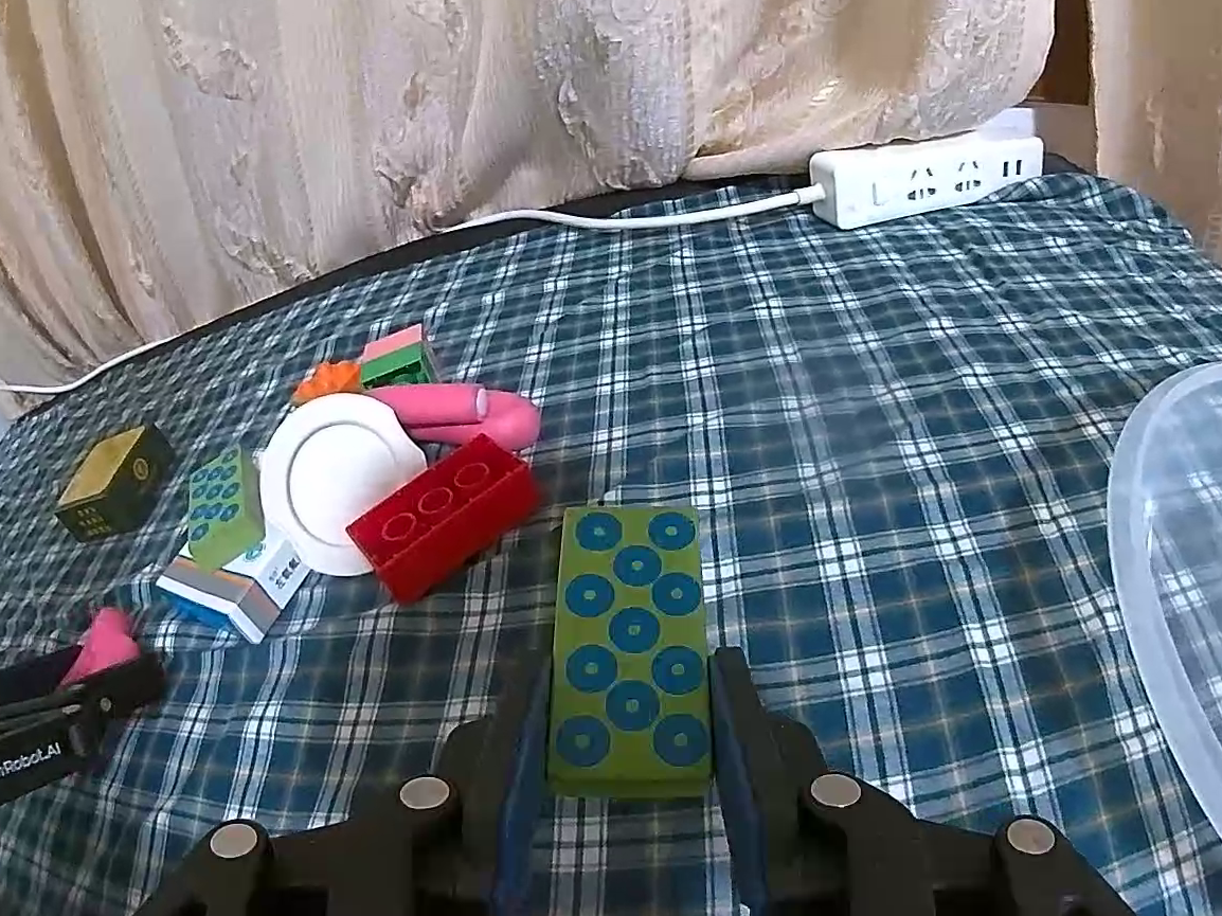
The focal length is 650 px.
Which thirds line could the white lid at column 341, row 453 reach without crossing the centre of the frame: right or left?
Answer:
Left.
Which side, right or left, should the arm veer to deliberately nudge the white lid?
Answer:
Left.
Cutting a taut straight cable from the camera to each object, which object, the green block at column 629, row 672 or the white lid, gets the shorter cable?
Answer:
The green block.
